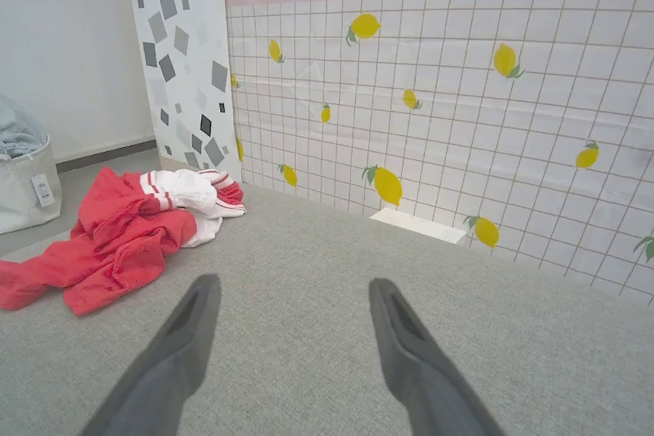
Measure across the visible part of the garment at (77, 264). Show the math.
Physical span ≈ 16.1 cm
Endpoints: (28, 304), (166, 194)
Apparent span = √((166 - 28)² + (304 - 194)²) = 176 px
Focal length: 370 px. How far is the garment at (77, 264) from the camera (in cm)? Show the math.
Distance from the camera = focal length × physical span / apparent span = 370 × 16.1 / 176 = 33.8 cm
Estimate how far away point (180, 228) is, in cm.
37.6
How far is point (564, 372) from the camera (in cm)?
24.0
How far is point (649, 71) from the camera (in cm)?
57.2
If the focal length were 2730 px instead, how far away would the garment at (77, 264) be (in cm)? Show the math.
Distance from the camera = focal length × physical span / apparent span = 2730 × 16.1 / 176 = 249.7 cm
